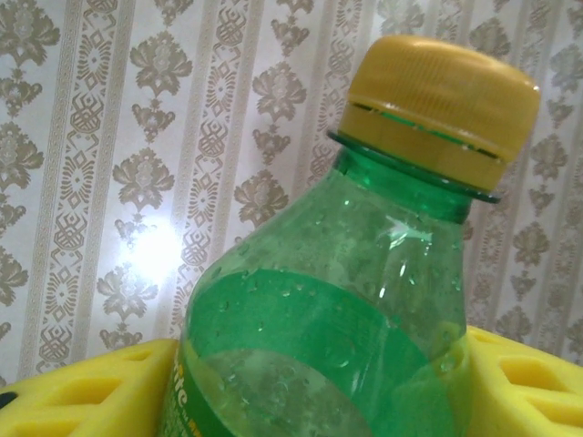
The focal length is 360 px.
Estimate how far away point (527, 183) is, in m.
0.531
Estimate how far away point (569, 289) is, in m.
0.567
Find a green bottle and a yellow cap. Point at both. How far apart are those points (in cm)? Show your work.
Green bottle: at (324, 331), depth ≈ 5.5 cm
Yellow cap: at (460, 95), depth ≈ 5.1 cm
Gap in the image plane ≈ 4.1 cm
Depth gap = 5.5 - 5.1 = 0.4 cm
Total distance = sqrt(gap in the image plane^2 + depth gap^2) = sqrt(4.1^2 + 0.4^2) = 4.1 cm
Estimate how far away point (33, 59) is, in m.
0.380
